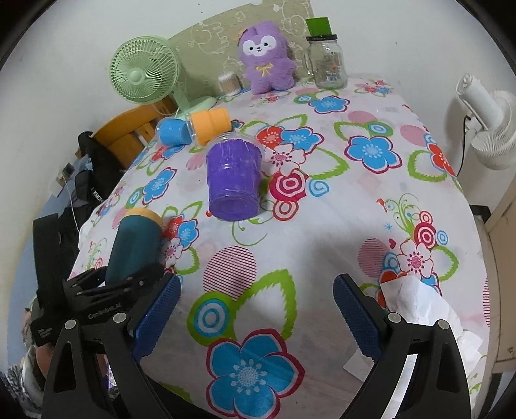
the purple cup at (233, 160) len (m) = 0.099
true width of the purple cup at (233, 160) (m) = 0.058
